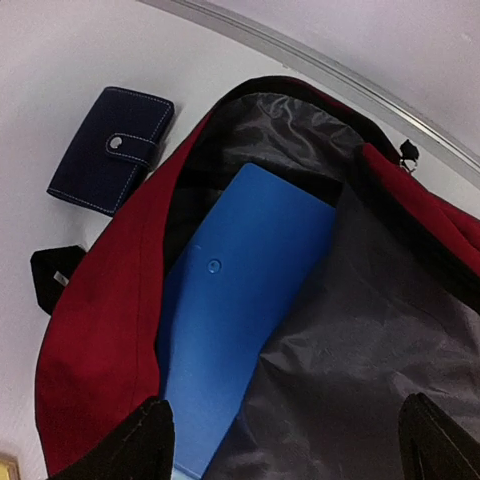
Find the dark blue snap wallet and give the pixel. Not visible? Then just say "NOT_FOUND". (112, 150)
